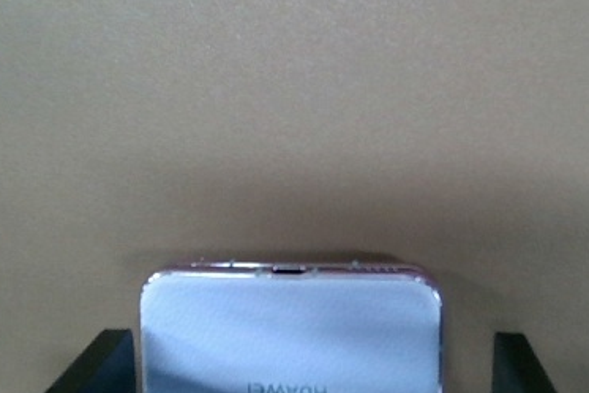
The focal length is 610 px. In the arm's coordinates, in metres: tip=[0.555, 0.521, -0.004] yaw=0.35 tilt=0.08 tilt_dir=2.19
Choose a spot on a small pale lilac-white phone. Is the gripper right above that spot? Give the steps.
Small pale lilac-white phone: at (292, 392)
Where the gripper would land: (318, 347)
Offset right in the picture ≈ -0.005 m
Offset up in the picture ≈ -0.002 m
Picture right, in the arm's axes = (cos(yaw), sin(yaw)) = (cos(0.35), sin(0.35)) = (0.939, 0.343)
Picture up, in the arm's axes = (-sin(yaw), cos(yaw)) = (-0.343, 0.939)
Move = offset right × picture right + offset up × picture up = -0.005 × (0.939, 0.343) + (-0.002) × (-0.343, 0.939) = (-0.004, -0.004) m
Target = tip + move = (0.555, 0.521) + (-0.004, -0.004) = (0.551, 0.517) m
Distance to move = √((-0.004)² + (-0.004)²) = 0.006 m
Lined up (within 0.02 m)? 0.006 < 0.02, so yes
